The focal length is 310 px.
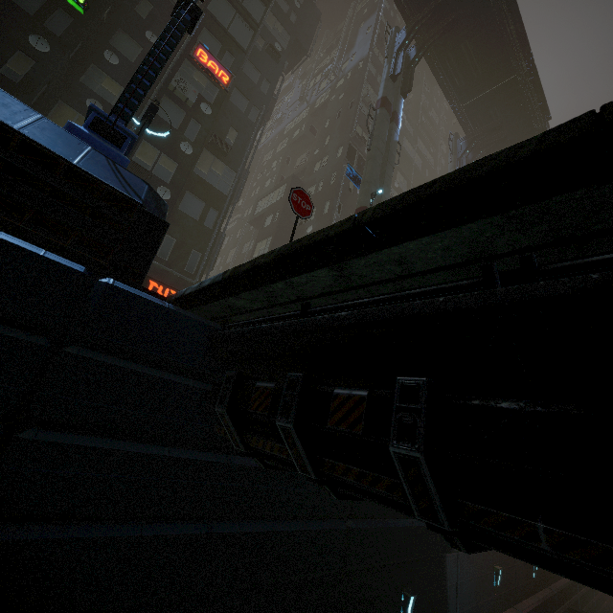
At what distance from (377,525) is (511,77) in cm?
3097

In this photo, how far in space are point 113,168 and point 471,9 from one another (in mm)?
27035

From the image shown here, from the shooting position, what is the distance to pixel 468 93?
24797 mm

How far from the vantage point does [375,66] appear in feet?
102

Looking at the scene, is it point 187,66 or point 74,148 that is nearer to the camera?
point 74,148

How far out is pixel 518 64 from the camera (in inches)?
888

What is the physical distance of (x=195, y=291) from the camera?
169 inches

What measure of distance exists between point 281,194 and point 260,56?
9.77 m

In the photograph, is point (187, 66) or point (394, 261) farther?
point (187, 66)

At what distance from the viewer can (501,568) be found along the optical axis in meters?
11.4

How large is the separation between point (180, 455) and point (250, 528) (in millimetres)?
1788

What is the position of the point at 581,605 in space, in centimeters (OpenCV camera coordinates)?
(1729, 1880, 1925)

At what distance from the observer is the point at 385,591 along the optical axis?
7152 millimetres

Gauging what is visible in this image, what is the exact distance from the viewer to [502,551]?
7.19 ft

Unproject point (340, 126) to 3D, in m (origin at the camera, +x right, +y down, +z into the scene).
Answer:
(3.09, -16.30, 27.81)

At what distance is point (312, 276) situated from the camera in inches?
122

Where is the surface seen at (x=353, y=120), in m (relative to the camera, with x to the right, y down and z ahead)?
(4.15, -16.30, 26.81)

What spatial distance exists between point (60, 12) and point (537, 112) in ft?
106

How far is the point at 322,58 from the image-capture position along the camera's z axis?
40000 mm

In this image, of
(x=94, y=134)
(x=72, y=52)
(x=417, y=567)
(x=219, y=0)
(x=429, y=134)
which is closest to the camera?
(x=94, y=134)

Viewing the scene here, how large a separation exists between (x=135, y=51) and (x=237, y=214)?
22503mm

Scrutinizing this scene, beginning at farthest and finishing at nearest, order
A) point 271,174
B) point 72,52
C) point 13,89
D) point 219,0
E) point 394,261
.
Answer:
1. point 271,174
2. point 219,0
3. point 72,52
4. point 13,89
5. point 394,261

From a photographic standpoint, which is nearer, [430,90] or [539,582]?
[539,582]
